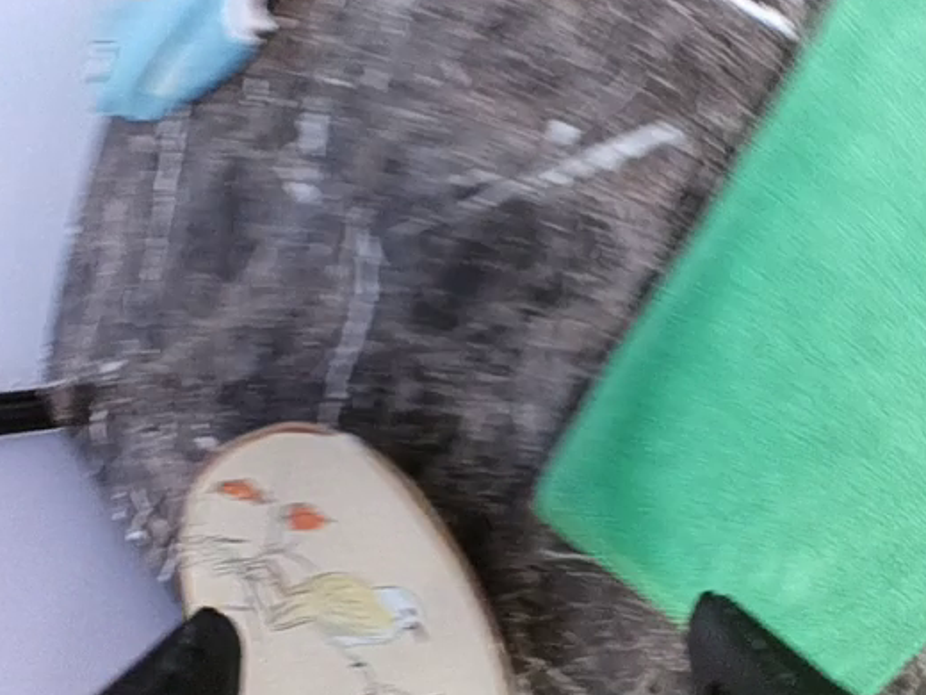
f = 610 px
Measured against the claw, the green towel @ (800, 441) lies right.
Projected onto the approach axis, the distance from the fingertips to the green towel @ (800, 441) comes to 7.7 cm.
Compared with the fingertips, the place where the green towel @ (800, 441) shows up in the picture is higher.
